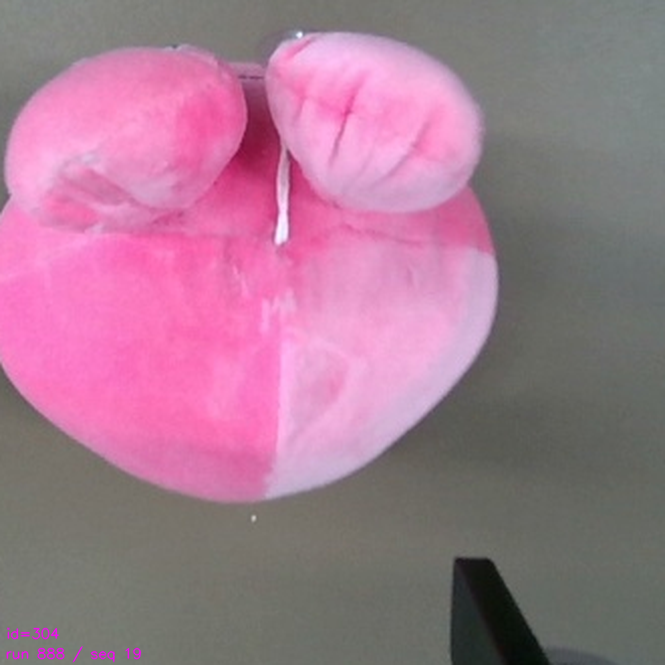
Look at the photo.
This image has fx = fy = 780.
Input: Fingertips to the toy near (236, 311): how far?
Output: 0.077 m
